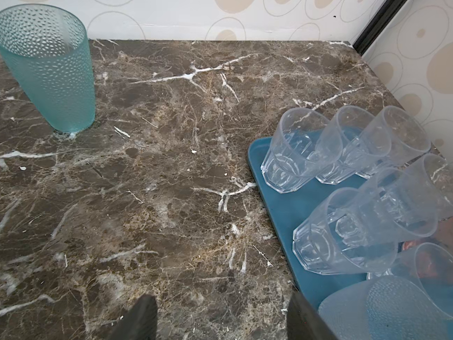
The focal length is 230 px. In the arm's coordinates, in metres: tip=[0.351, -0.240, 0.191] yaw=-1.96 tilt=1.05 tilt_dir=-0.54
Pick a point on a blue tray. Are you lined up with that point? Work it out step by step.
Blue tray: at (289, 206)
Going straight down, the gripper lands at: (175, 323)
Gap right in the picture ≈ 0.150 m
Gap up in the picture ≈ 0.136 m
Picture right, in the arm's axes = (cos(yaw), sin(yaw)) = (cos(-1.96), sin(-1.96)) = (-0.379, -0.925)
Picture up, in the arm's axes = (-sin(yaw), cos(yaw)) = (0.925, -0.379)
Move = gap right · picture right + gap up · picture up = 0.150 · (-0.379, -0.925) + 0.136 · (0.925, -0.379) = (0.069, -0.190) m
Goal = tip + move = (0.351, -0.240) + (0.069, -0.190) = (0.420, -0.430) m
Length of the move = √(0.069² + (-0.190)²) = 0.202 m
Lined up (within 0.02 m)? 0.202 ≥ 0.02, so no
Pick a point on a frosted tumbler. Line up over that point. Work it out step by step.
Frosted tumbler: at (39, 35)
Going straight down, the gripper lands at: (175, 323)
Gap right in the picture ≈ -0.182 m
Gap up in the picture ≈ 0.245 m
Picture right, in the arm's axes = (cos(yaw), sin(yaw)) = (cos(-1.96), sin(-1.96)) = (-0.379, -0.925)
Picture up, in the arm's axes = (-sin(yaw), cos(yaw)) = (0.925, -0.379)
Move = gap right · picture right + gap up · picture up = -0.182 · (-0.379, -0.925) + 0.245 · (0.925, -0.379) = (0.296, 0.075) m
Goal = tip + move = (0.351, -0.240) + (0.296, 0.075) = (0.647, -0.165) m
Length of the move = √(0.296² + 0.075²) = 0.305 m
Lined up before the move (within 0.02 m)? 0.305 ≥ 0.02, so no
